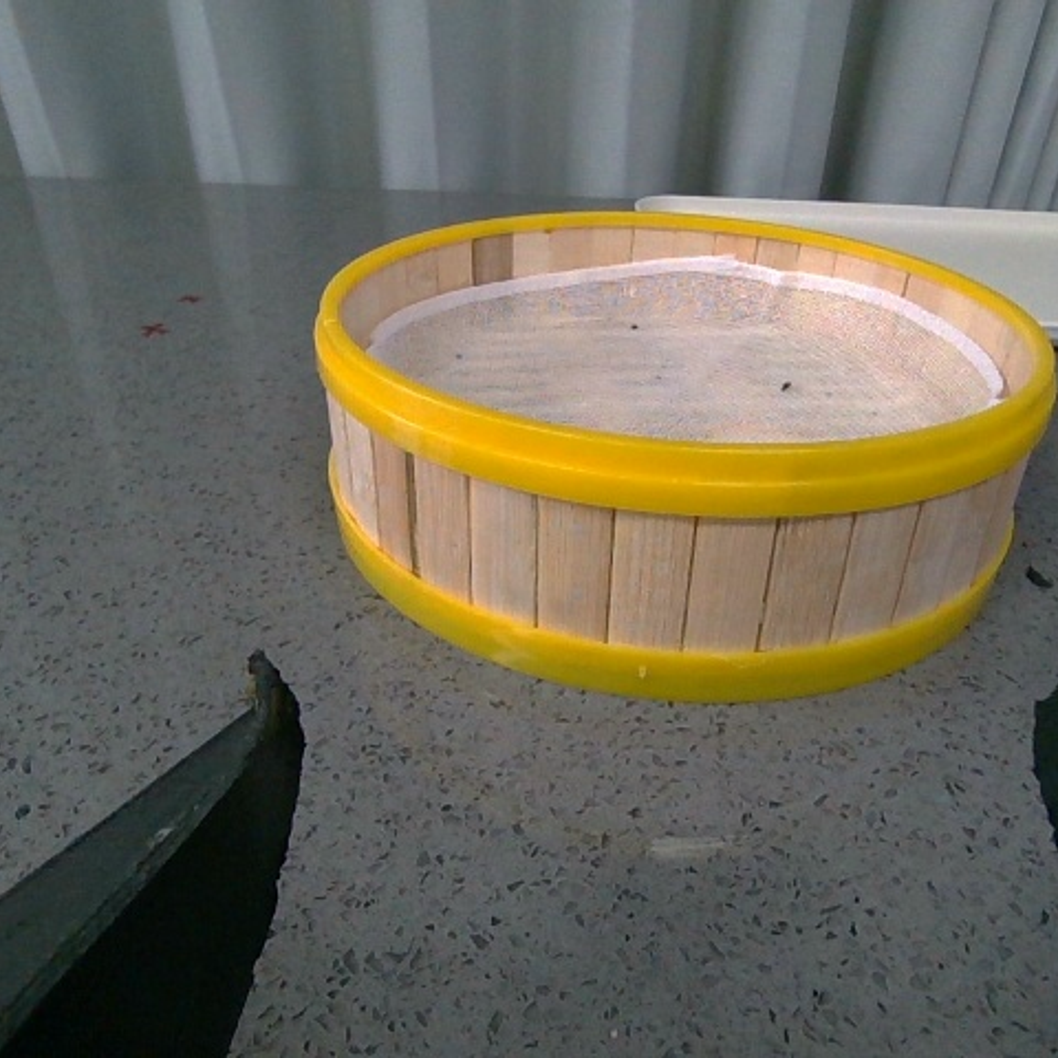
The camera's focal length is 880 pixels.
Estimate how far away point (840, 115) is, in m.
0.71
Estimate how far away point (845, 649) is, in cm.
21.1
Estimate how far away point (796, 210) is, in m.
0.67
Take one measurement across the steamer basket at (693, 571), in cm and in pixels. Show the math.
Real span ≈ 17.8 cm
Opposite edges: (332, 428), (1017, 485)
Span in the image = √((1017 - 332)² + (485 - 428)²) = 687 px
